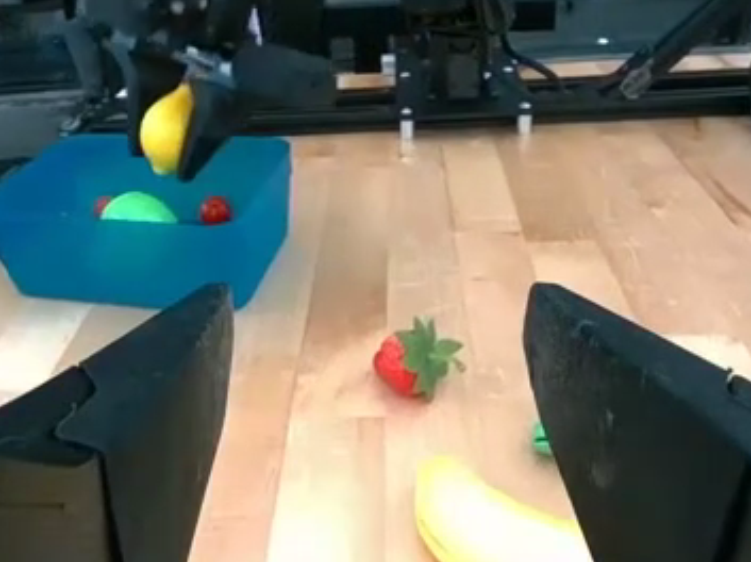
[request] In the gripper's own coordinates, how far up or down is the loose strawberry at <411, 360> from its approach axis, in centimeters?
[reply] 13.3 down
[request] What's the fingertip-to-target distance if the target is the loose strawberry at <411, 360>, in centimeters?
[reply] 23.2
